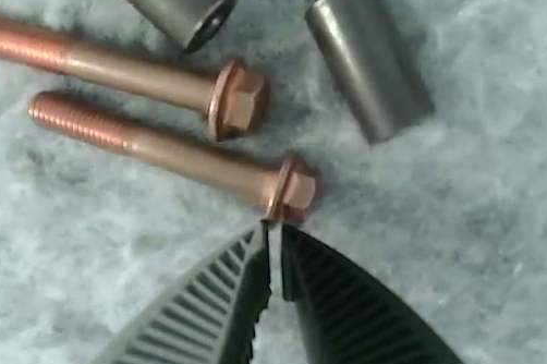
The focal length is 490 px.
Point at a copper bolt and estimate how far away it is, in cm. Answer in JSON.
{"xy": [286, 190], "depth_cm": 12.9}
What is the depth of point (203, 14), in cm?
11.9
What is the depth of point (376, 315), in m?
0.098
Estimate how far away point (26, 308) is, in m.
0.151
